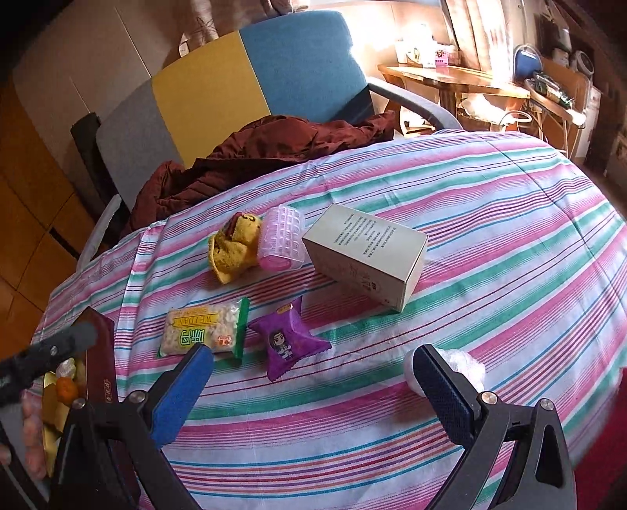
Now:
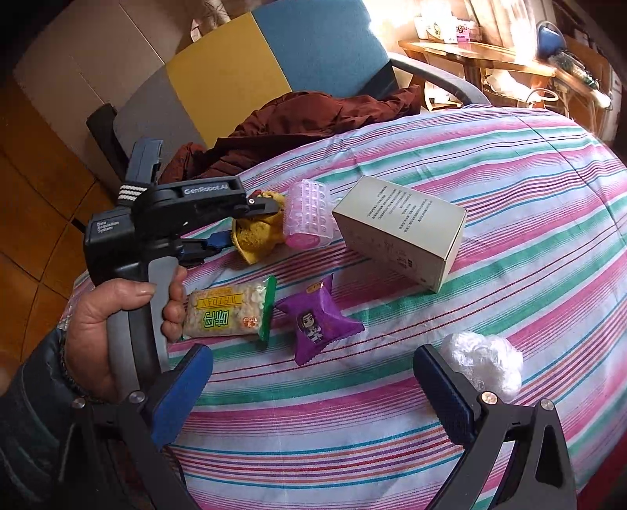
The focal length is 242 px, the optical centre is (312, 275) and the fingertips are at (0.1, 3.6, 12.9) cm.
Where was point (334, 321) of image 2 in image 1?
[303, 340]
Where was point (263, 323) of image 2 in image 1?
[237, 341]
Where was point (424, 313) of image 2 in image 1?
[389, 331]
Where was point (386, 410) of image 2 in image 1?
[356, 422]
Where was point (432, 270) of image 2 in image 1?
[394, 292]
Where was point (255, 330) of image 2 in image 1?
[229, 348]
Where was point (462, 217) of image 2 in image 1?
[423, 243]
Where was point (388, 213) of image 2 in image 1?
[353, 239]
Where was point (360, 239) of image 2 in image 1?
[327, 263]
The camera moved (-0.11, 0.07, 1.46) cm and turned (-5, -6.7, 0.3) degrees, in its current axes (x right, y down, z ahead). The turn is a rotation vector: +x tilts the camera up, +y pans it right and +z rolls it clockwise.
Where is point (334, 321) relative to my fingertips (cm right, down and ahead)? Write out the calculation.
Match in image 1: (303, 340)
Lens distortion: small
Corrected for the turn = (303, 340) rotated by (5, 6.7, -0.3) degrees = (332, 318)
Disparity in y = 318 - 321 = -3 px, too small to triangulate
Estimated depth: about 16.9 cm
Right of the camera = (x - centre x) * depth / focal length = (334 - 312) * 16.9 / 242 = 1.5 cm
Down from the camera = (y - centre y) * depth / focal length = (321 - 275) * 16.9 / 242 = 3.2 cm
Offset = (right, down, depth) - fingertips = (1.5, 3.2, 16.9) - (0.1, 3.6, 12.9) = (1.4, -0.4, 4.0) cm
Is that point where the fingertips would close? no
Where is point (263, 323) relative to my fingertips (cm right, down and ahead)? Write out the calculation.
Match in image 1: (237, 341)
Lens distortion: small
Corrected for the turn = (237, 341) rotated by (5, 6.7, -0.3) degrees = (268, 318)
Disparity in x = 268 - 263 = 5 px, too small to triangulate
Estimated depth: about 20.7 cm
Right of the camera = (x - centre x) * depth / focal length = (263 - 312) * 20.7 / 242 = -4.2 cm
Down from the camera = (y - centre y) * depth / focal length = (323 - 275) * 20.7 / 242 = 4.1 cm
Offset = (right, down, depth) - fingertips = (-4.2, 4.1, 20.7) - (0.1, 3.6, 12.9) = (-4.3, 0.5, 7.8) cm
Is that point where the fingertips would close? no
